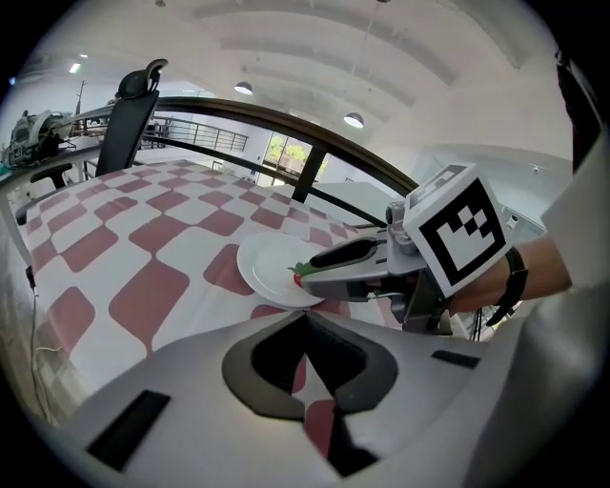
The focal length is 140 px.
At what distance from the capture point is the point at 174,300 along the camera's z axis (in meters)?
0.110

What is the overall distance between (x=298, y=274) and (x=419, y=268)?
11.6 centimetres

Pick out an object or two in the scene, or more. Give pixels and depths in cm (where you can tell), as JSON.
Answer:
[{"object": "plate", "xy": [262, 260], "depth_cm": 20.5}, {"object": "strawberry", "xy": [298, 276]}, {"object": "black office chair", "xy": [132, 96]}]

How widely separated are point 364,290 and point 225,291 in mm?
144

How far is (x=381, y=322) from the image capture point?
19.7 cm

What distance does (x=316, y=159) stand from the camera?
0.516 m

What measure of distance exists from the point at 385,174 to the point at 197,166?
743 mm

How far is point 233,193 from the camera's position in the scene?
369 mm

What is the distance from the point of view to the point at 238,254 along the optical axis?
184 millimetres

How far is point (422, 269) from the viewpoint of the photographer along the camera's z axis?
7.5cm

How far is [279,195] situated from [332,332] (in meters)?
0.490

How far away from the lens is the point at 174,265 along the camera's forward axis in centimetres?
13.9

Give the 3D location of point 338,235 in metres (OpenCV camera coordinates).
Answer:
(0.103, -0.020, 0.419)

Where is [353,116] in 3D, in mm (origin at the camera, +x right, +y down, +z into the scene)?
(1133, -2918, 2605)

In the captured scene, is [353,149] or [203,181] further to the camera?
[353,149]

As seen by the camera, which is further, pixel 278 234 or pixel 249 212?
pixel 249 212

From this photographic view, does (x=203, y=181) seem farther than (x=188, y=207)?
Yes

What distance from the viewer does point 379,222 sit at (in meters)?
0.640
